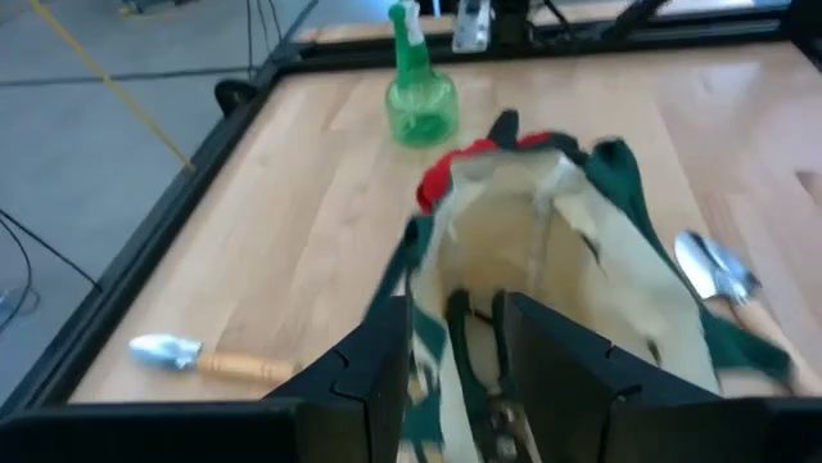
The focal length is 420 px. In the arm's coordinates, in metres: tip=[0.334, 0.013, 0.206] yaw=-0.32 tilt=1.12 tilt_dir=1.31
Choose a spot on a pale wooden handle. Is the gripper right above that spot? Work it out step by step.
Pale wooden handle: pixel (754, 317)
Going straight down, the gripper lands: below the image
Gap right in the image: about 0.214 m
Gap up in the image: about 0.101 m
Image right, in the arm's axes = (cos(yaw), sin(yaw)) = (cos(-0.32), sin(-0.32)) = (0.949, -0.315)
Image up, in the arm's axes = (-sin(yaw), cos(yaw)) = (0.315, 0.949)
Move = gap right * image right + gap up * image up = 0.214 * (0.949, -0.315) + 0.101 * (0.315, 0.949) = (0.235, 0.028) m
New position = tip + move = (0.334, 0.013) + (0.235, 0.028) = (0.569, 0.041) m
Length of the move = sqrt(0.235^2 + 0.028^2) = 0.237 m
Lined up (within 0.02 m)? 0.237 >= 0.02, so no
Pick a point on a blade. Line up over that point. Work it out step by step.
Blade: pixel (698, 265)
Going straight down, the gripper lands: below the image
Gap right in the image: about 0.204 m
Gap up in the image: about 0.158 m
Image right, in the arm's axes = (cos(yaw), sin(yaw)) = (cos(-0.32), sin(-0.32)) = (0.949, -0.315)
Image up, in the arm's axes = (-sin(yaw), cos(yaw)) = (0.315, 0.949)
Move = gap right * image right + gap up * image up = 0.204 * (0.949, -0.315) + 0.158 * (0.315, 0.949) = (0.243, 0.086) m
New position = tip + move = (0.334, 0.013) + (0.243, 0.086) = (0.577, 0.099) m
Length of the move = sqrt(0.243^2 + 0.086^2) = 0.258 m
Already lined up (within 0.02 m)? 0.258 >= 0.02, so no
